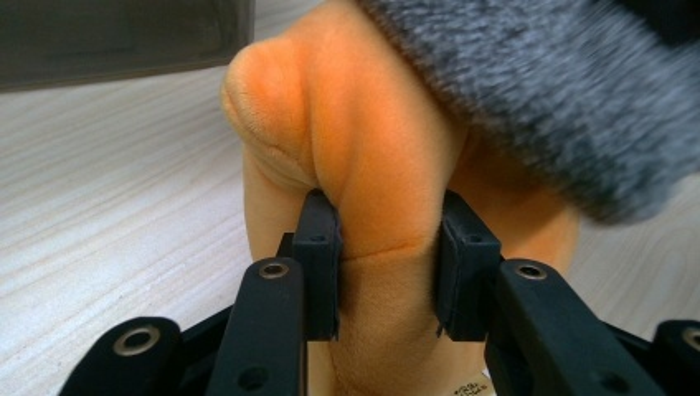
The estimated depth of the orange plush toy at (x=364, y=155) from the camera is 85 millimeters.
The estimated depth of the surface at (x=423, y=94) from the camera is 84 millimeters.
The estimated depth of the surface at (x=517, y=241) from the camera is 116 millimeters.
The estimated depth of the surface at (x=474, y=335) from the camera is 79 millimeters.
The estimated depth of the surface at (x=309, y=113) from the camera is 90 millimeters.
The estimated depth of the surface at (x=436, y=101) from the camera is 84 millimeters.
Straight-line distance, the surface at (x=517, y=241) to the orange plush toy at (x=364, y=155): 64 millimeters.
